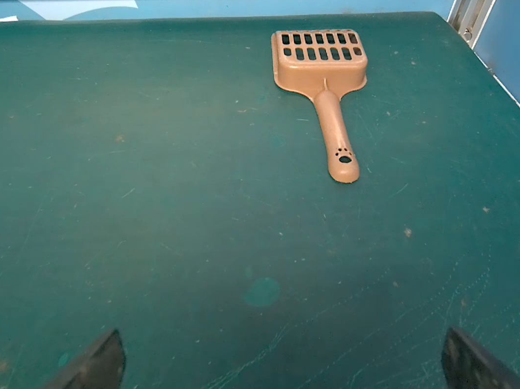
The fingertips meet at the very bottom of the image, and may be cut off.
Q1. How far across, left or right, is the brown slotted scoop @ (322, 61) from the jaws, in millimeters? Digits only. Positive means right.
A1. 40

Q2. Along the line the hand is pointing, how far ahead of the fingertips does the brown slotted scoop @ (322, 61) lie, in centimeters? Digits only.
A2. 25.5

